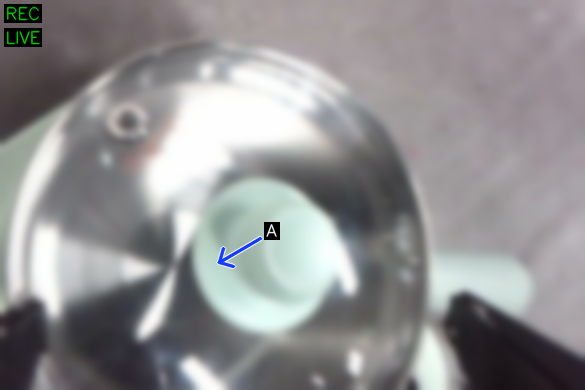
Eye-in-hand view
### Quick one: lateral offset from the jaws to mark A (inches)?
left 0.4

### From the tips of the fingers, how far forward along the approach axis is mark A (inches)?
2.2

